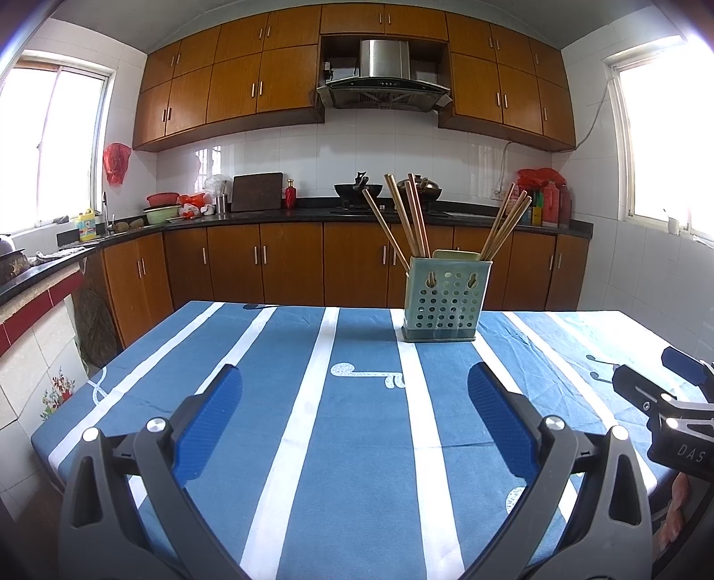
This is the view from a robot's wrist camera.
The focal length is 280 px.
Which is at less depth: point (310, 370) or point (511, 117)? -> Point (310, 370).
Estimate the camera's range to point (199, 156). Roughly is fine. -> 1.9 m.
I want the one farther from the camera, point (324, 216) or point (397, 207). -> Point (324, 216).
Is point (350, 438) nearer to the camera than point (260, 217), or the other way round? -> Point (350, 438).
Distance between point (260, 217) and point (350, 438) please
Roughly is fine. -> 1.5 m.
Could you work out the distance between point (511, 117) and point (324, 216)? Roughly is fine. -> 1.5 m.
